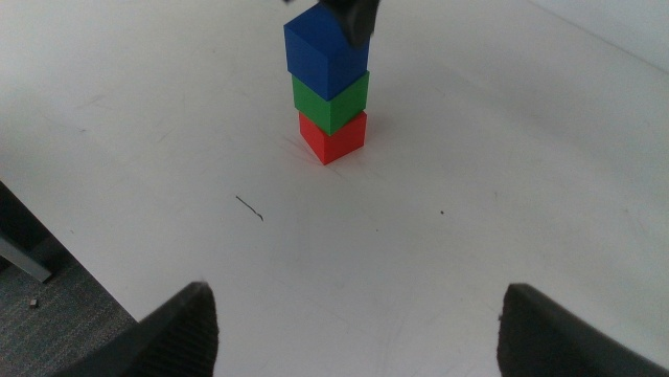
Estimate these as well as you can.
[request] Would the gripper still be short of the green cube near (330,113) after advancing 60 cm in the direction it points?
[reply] No.
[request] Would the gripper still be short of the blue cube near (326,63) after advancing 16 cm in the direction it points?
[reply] Yes.
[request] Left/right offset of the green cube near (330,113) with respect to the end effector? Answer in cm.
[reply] Left by 1.0 cm.
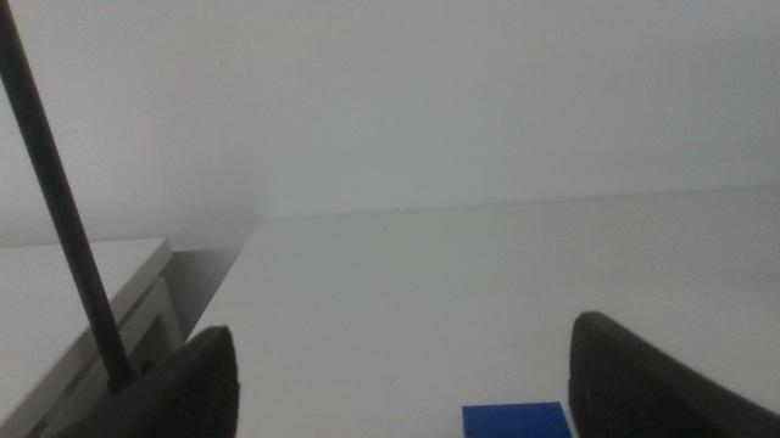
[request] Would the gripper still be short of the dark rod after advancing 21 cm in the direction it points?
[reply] Yes.
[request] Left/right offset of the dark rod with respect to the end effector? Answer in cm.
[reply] Left by 24.5 cm.
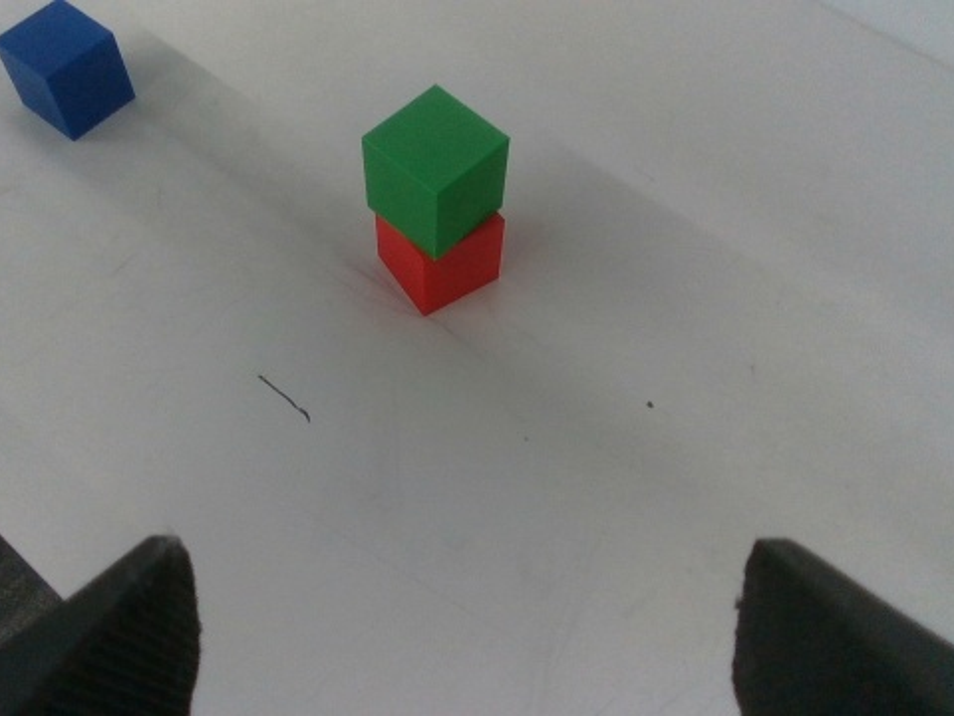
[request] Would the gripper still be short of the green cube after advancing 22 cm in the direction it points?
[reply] Yes.
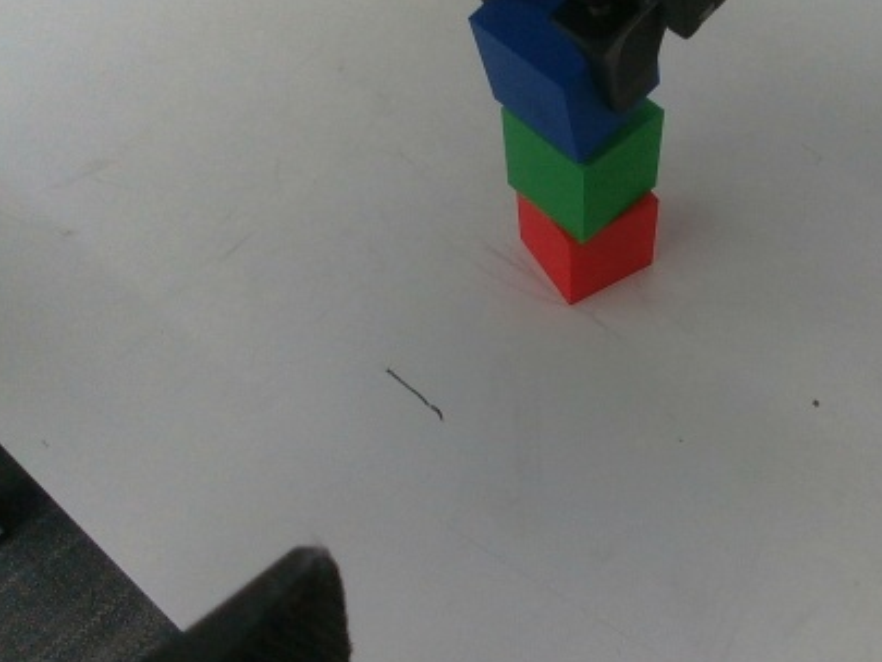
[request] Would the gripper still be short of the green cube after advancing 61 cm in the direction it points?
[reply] No.
